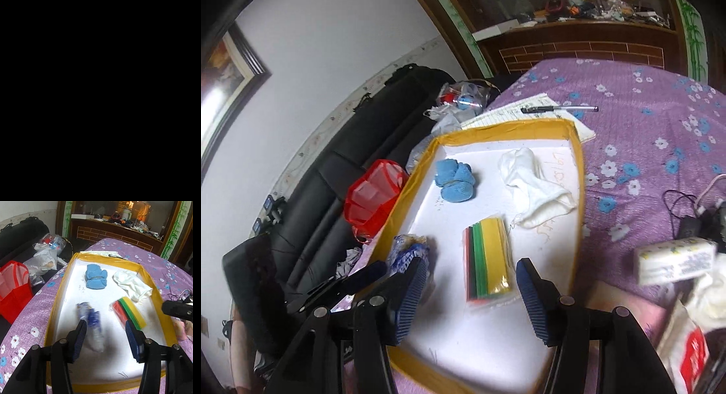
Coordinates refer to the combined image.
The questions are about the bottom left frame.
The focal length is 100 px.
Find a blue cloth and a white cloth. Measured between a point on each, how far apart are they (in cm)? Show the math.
Blue cloth: pixel (96, 279), depth ≈ 22.8 cm
White cloth: pixel (132, 284), depth ≈ 25.2 cm
Difference in the image plane ≈ 9.2 cm
Depth difference = 25.2 − 22.8 = 2.4 cm
Distance = √(difference in the image plane² + depth difference²) = √(9.2² + 2.4²) = 9.5 cm
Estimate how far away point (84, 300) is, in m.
0.214
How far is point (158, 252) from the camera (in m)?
1.076
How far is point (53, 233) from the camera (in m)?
1.151
